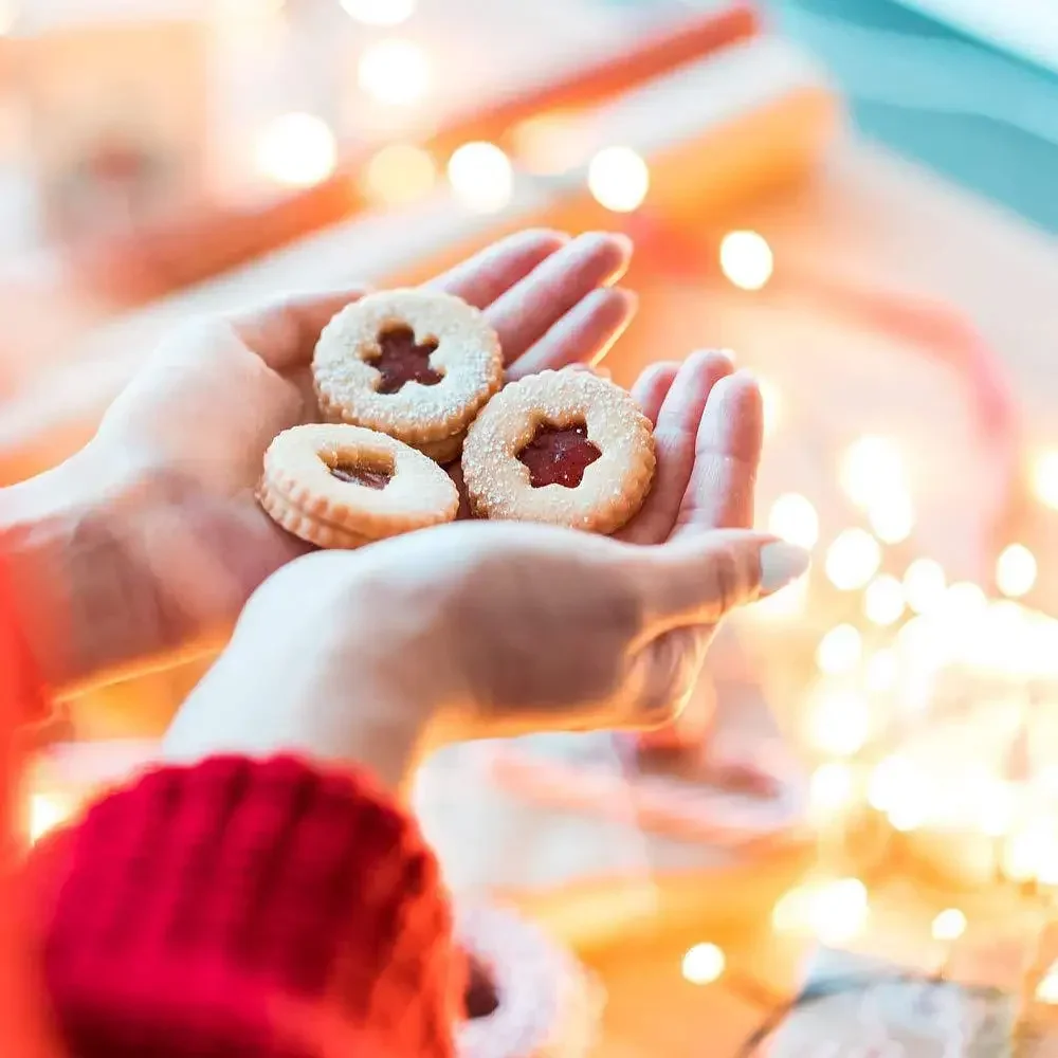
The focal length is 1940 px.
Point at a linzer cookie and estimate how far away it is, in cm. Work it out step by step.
Position in the image: (352, 486)
Edge pixels: (263, 475), (458, 498)
Apparent span = √((458 − 263)² + (498 − 475)²) = 196 px
True span ≈ 5.4 cm
Distance from the camera = focal length × true span / apparent span = 1940 × 5.4 / 196 = 53.4 cm
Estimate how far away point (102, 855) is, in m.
0.400
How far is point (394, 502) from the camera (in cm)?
52.9
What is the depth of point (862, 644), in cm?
70.8
